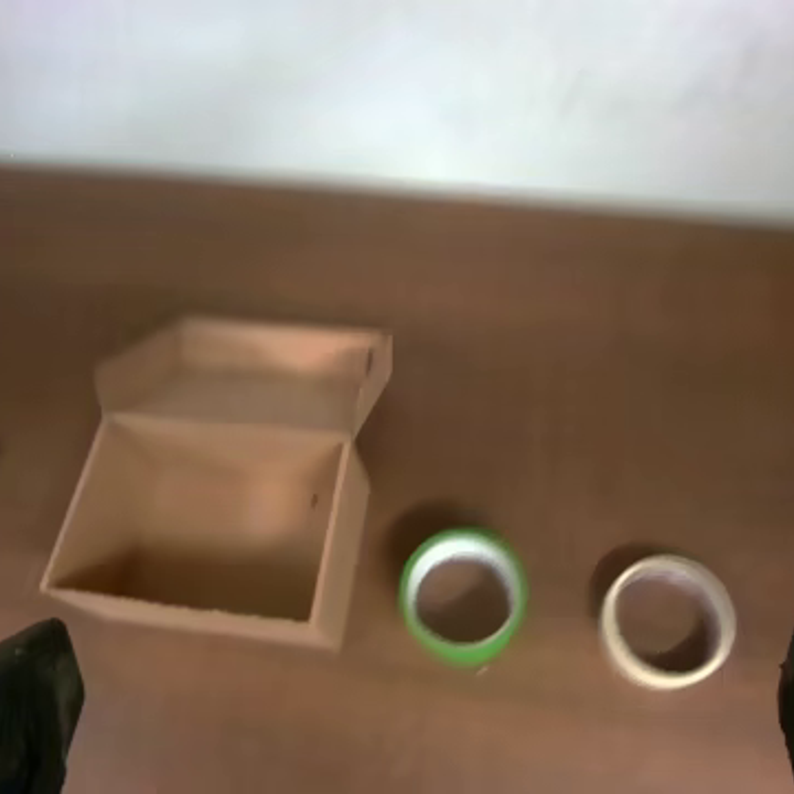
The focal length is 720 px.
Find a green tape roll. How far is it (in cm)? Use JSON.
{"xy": [466, 543], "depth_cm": 54.3}
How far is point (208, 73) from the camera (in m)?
0.662
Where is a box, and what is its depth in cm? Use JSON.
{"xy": [215, 517], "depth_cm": 60.0}
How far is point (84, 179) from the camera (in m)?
0.792
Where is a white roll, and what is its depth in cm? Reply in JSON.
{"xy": [671, 570], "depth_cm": 54.7}
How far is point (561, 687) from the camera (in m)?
0.527
